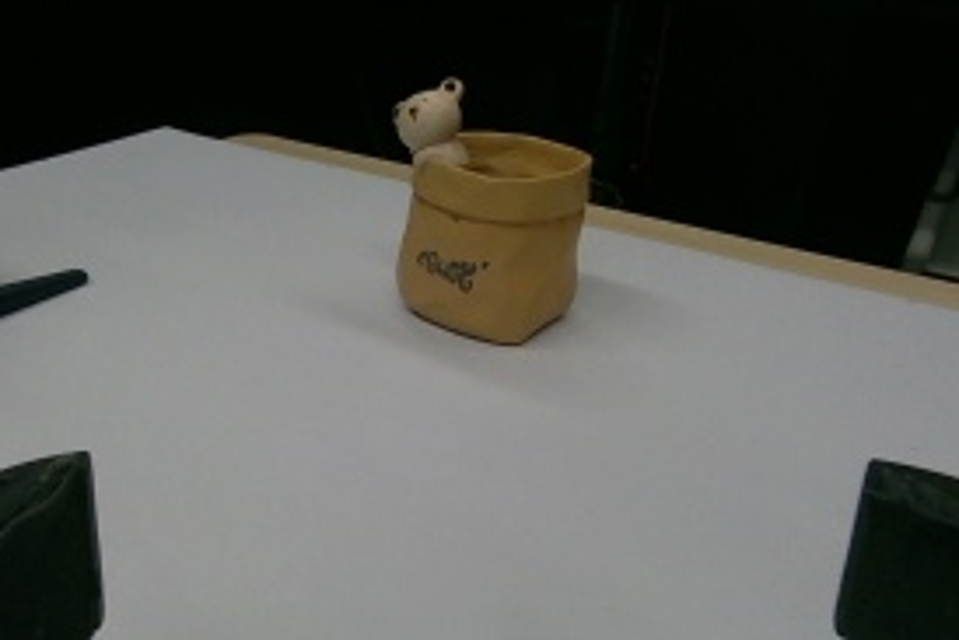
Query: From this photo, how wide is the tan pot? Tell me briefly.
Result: Close to 77 mm.
